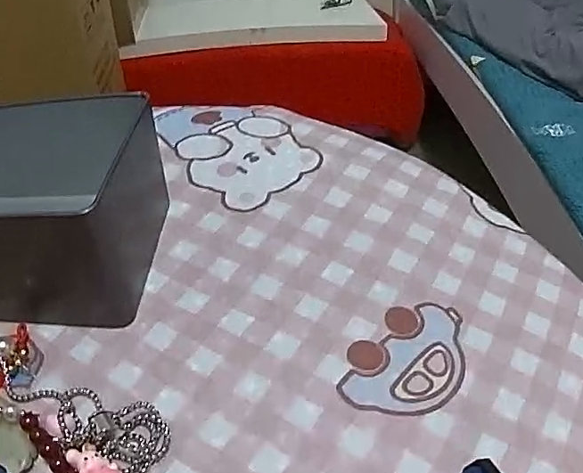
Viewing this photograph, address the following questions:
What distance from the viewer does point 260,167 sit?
32.1cm

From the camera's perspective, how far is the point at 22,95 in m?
0.922

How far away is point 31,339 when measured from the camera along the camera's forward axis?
23.3 cm

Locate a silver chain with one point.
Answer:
[119,421]

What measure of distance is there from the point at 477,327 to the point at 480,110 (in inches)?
37.96

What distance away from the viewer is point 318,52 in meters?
1.316

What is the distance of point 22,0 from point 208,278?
0.800 meters

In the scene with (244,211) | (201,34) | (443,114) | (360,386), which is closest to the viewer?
(360,386)

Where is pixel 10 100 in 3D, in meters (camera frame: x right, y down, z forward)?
(-0.517, -0.273, 0.921)

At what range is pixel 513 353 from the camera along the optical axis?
0.753ft

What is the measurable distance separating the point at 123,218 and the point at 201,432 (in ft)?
0.310

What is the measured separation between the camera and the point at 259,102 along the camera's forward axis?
1393mm

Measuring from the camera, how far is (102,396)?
0.212 metres

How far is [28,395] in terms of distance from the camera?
208 millimetres

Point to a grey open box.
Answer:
[20,212]

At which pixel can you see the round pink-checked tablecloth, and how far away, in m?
(324, 354), 0.228 m

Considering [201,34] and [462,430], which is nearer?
[462,430]

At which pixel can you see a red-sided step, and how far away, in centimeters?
(279, 61), 132.0 centimeters

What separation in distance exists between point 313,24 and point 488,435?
1.284 metres

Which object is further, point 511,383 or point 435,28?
point 435,28

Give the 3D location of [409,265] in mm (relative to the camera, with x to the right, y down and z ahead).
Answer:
(58, 13, 267)
